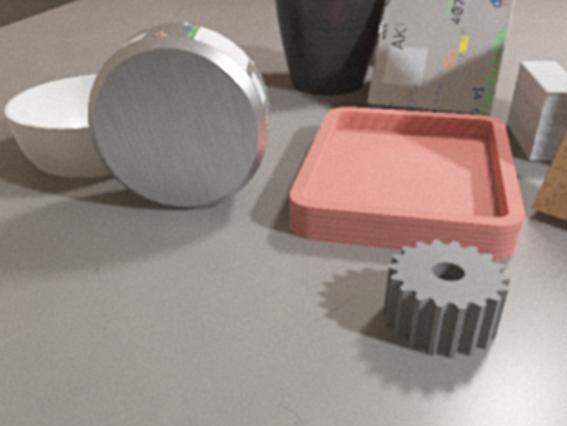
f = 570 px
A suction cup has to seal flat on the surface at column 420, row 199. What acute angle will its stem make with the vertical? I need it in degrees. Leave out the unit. 0
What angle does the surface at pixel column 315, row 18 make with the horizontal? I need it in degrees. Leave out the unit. 83
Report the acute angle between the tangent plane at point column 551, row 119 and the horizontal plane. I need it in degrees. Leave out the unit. 90
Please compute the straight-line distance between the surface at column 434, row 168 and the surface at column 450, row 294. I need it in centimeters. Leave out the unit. 13.6
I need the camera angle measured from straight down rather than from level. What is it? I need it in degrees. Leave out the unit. 60
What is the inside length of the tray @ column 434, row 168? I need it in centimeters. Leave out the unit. 11.9
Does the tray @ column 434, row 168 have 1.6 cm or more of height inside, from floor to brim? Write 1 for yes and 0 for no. 0
